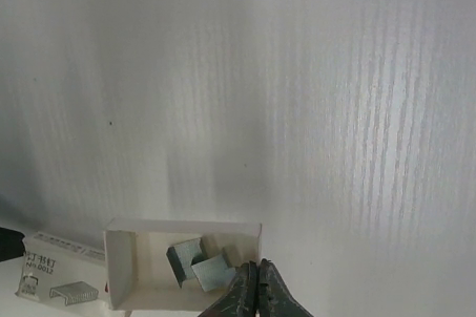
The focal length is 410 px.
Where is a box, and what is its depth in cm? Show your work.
Location: (64, 276)
Endpoints: (66, 311), (86, 246)
Apparent size = sqrt((86 - 66)^2 + (311 - 246)^2) = 68 px
True size: about 3.2 cm
Depth = focal length * true size / apparent size = 410 * 3.2 / 68 = 19.3 cm
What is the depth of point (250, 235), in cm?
13.9
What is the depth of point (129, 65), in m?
0.170
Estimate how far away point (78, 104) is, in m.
0.177
